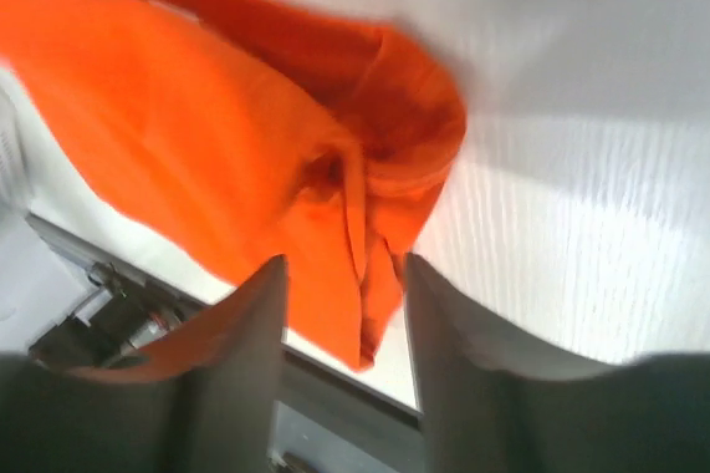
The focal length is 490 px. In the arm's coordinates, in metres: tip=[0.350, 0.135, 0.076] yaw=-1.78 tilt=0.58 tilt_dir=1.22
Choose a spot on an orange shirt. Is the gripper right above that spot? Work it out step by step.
Orange shirt: pixel (266, 127)
Going straight down, the gripper lands at: (410, 183)
Gap right in the image ~ -0.053 m
Gap up in the image ~ 0.011 m
Image right, in the arm's axes = (cos(yaw), sin(yaw)) = (cos(-1.78), sin(-1.78)) = (-0.208, -0.978)
Image up, in the arm's axes = (-sin(yaw), cos(yaw)) = (0.978, -0.208)
Move = gap right * image right + gap up * image up = -0.053 * (-0.208, -0.978) + 0.011 * (0.978, -0.208) = (0.022, 0.050) m
New position = tip + move = (0.350, 0.135) + (0.022, 0.050) = (0.372, 0.185) m
Distance to move = sqrt(0.022**2 + 0.050**2) = 0.055 m
Lined up (within 0.02 m)? 0.055 >= 0.02, so no
